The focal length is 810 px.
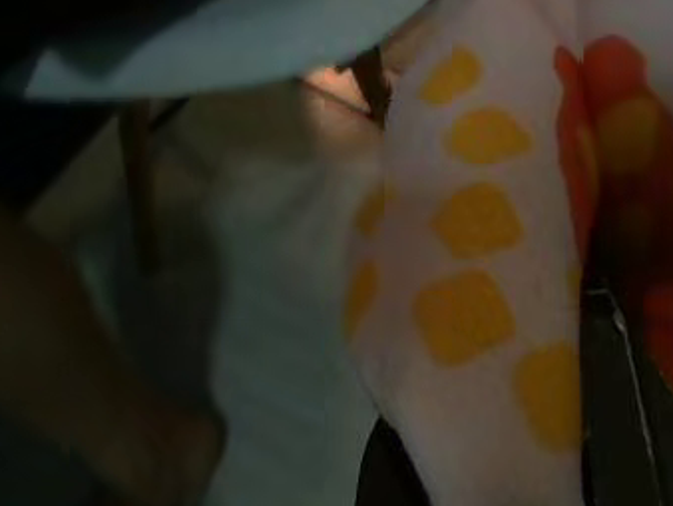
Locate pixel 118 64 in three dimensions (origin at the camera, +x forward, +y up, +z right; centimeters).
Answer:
(53.4, 12.1, -13.9)

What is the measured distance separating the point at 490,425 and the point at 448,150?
2.8 centimetres

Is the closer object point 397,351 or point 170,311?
point 397,351

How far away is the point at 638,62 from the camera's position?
9.0 centimetres

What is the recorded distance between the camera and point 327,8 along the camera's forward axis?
1.665 ft

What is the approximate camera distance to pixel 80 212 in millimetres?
984

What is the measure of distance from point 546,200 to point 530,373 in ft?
0.061

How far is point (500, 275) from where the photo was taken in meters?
0.070

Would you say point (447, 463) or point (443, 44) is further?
point (443, 44)

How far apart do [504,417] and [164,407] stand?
74.1cm

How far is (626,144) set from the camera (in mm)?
90

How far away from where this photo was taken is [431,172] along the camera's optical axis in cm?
7.8

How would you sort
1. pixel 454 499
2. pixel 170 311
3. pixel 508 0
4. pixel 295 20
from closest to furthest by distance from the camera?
pixel 454 499, pixel 508 0, pixel 295 20, pixel 170 311

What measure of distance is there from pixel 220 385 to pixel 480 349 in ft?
2.666

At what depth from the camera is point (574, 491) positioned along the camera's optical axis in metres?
0.064

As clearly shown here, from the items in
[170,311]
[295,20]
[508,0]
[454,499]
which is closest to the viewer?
[454,499]

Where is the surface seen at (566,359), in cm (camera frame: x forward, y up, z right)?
(6.8, -0.9, 2.0)

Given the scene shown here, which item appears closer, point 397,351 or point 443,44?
point 397,351

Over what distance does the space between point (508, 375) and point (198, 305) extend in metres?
0.850

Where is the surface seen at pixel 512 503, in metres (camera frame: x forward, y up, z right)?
(0.063, -0.019, 0.014)

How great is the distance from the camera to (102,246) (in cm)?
95.6

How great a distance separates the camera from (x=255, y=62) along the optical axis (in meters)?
0.509

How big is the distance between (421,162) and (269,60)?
44.5 centimetres
